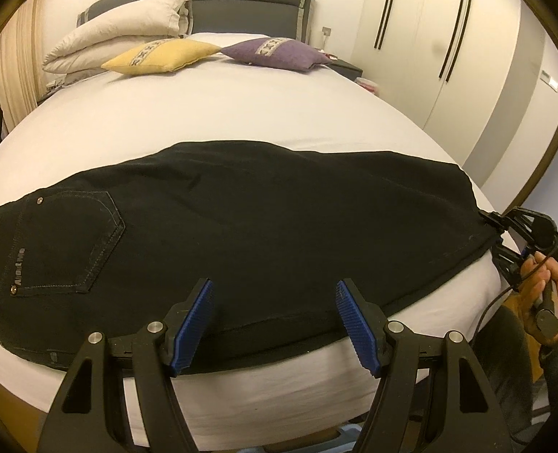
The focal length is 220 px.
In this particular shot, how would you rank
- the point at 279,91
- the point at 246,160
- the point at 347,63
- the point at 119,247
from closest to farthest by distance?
the point at 119,247, the point at 246,160, the point at 279,91, the point at 347,63

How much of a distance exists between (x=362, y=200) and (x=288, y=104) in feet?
1.27

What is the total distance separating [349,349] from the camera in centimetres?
13.7

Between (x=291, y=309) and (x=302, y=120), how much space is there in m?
0.41

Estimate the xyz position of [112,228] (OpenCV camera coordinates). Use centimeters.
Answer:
(-16.7, 0.1, 17.7)

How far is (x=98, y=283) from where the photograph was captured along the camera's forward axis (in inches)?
5.57

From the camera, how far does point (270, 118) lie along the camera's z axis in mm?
426

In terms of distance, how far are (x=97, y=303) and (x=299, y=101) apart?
0.60 m

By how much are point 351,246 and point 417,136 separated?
22.81 inches

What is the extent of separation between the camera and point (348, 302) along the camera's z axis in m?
0.10

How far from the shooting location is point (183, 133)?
358 millimetres

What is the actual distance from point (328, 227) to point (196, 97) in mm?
513

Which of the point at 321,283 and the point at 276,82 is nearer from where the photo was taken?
the point at 321,283

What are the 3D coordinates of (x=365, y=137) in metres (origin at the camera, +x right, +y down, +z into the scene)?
(0.192, -0.197, 0.437)

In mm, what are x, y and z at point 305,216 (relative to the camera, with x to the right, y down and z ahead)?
(26, -10, 216)

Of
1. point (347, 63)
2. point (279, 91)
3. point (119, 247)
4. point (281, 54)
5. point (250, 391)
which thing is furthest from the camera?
point (347, 63)

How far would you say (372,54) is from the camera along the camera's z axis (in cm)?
165.3

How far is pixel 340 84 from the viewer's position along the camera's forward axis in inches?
29.72

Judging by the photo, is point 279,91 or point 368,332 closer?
point 368,332

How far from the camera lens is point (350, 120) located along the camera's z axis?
19.36 inches

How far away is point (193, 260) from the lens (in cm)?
17.1

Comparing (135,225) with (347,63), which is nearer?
(135,225)

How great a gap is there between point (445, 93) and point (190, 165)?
5.793ft
